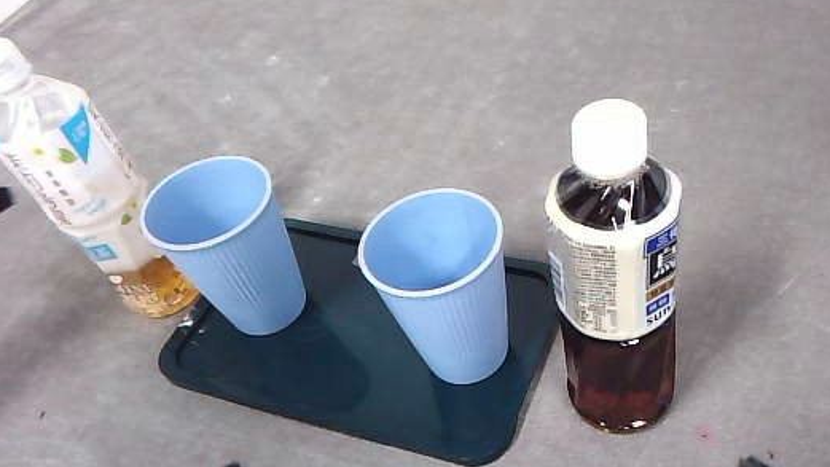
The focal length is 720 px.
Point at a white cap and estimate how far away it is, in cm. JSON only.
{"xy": [609, 126], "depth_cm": 28.9}
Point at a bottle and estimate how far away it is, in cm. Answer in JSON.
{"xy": [612, 203], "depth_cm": 30.3}
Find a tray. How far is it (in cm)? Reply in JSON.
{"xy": [340, 370], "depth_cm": 48.4}
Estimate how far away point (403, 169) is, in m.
0.606
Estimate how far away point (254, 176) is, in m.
0.469
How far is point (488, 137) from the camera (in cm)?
61.5
